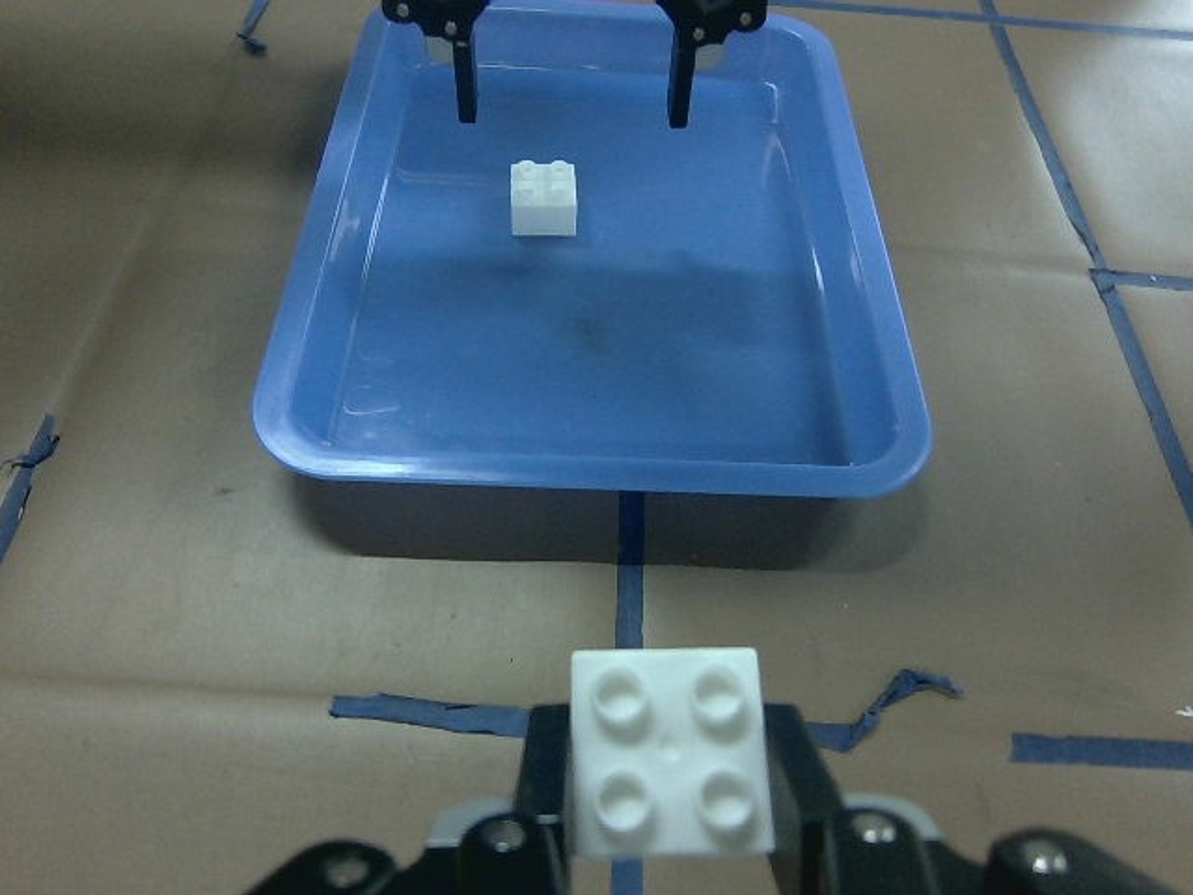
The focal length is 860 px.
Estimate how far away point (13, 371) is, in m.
0.371
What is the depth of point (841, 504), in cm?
35.4
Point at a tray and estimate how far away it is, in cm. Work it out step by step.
Location: (711, 344)
Edges: (303, 235), (886, 257)
Apparent span = sqrt((886 - 303)^2 + (257 - 235)^2) = 583 px
Physical span: about 26.4 cm
Distance from the camera = focal length * physical span / apparent span = 860 * 26.4 / 583 = 38.9 cm
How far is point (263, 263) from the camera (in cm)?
41.6
